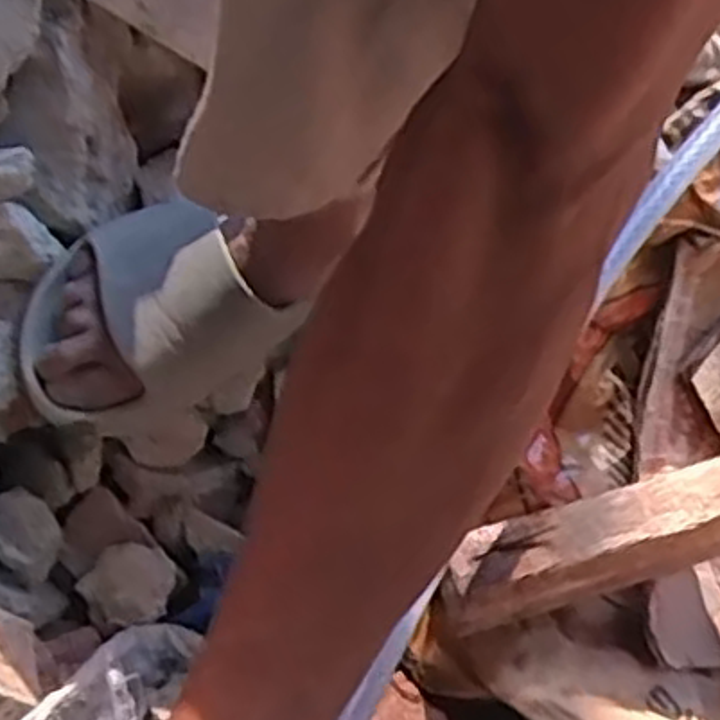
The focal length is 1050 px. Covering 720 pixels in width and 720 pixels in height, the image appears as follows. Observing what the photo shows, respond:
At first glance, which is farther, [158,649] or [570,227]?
[158,649]

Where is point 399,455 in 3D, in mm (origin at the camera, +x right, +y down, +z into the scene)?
(11, 27, 291)

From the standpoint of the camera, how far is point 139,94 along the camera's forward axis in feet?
2.230

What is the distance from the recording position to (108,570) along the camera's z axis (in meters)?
0.654

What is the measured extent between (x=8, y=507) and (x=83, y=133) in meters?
0.230

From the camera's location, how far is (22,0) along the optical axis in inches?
21.49

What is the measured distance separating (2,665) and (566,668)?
0.325 m

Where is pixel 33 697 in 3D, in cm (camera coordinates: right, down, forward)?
(-18.1, 18.7, 57.8)

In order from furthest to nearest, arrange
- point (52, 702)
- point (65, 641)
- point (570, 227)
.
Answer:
point (65, 641) → point (52, 702) → point (570, 227)

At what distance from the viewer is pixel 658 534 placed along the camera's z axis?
61.3cm

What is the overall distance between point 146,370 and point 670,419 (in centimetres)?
34.4

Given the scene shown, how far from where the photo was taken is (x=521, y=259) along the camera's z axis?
0.302 meters

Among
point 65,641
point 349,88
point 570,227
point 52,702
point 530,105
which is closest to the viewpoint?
point 530,105

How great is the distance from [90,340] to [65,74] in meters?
0.151

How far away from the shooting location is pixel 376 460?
0.290 metres

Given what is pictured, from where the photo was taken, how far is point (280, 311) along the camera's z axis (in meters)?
0.621

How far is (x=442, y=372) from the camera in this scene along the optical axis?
0.294 meters

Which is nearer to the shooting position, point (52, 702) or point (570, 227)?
point (570, 227)

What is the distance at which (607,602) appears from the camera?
2.140 feet

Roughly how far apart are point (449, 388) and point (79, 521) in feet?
1.434

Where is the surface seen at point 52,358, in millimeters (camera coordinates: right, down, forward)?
(-174, -1, 594)

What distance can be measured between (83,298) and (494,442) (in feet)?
1.189

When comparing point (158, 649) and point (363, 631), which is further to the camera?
point (158, 649)
